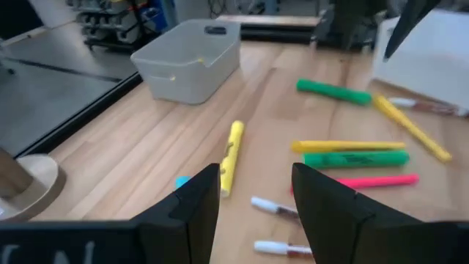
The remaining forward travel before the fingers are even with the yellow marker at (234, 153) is 18 cm.
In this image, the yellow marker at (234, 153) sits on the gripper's left.
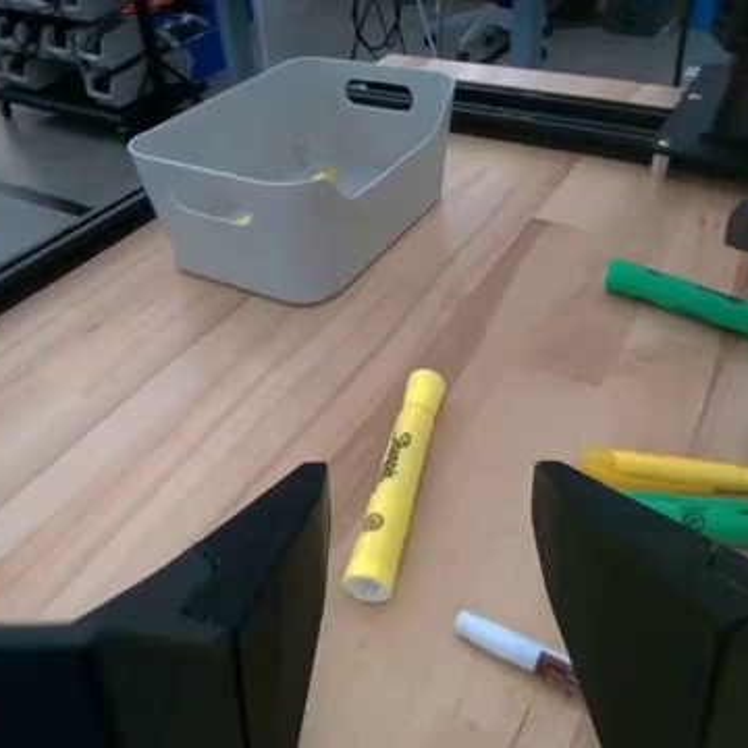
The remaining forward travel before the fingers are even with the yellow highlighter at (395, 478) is 15 cm.
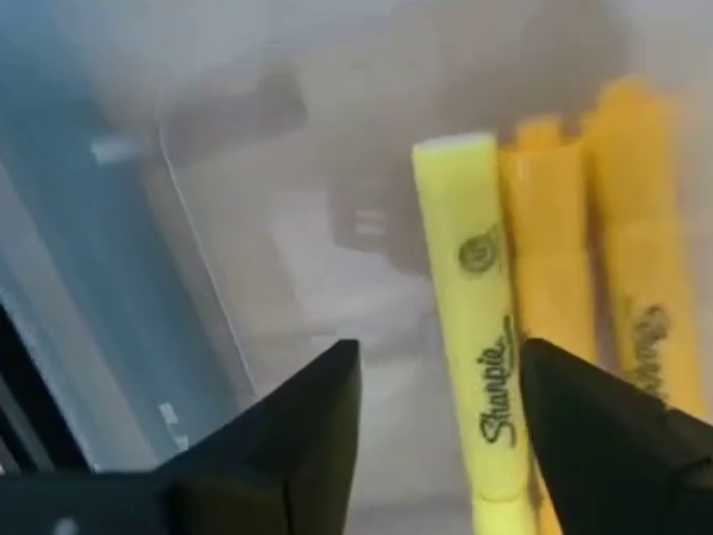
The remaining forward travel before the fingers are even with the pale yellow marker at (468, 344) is 2 cm.
